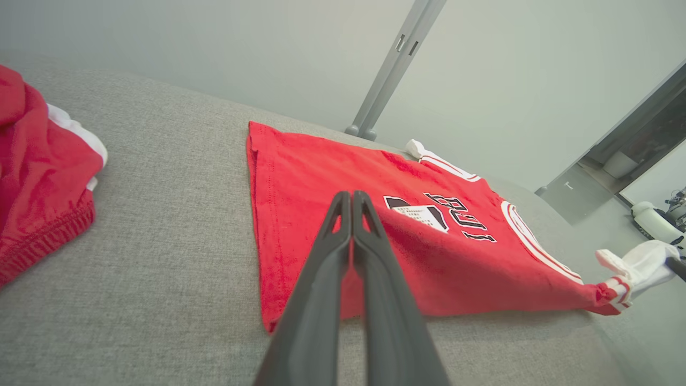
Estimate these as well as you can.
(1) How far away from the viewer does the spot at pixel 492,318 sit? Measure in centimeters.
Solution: 24.3
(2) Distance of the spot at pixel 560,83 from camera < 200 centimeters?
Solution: Yes
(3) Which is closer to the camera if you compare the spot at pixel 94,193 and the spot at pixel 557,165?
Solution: spot at pixel 94,193
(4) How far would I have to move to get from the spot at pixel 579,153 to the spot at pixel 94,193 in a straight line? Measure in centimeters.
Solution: 153.4
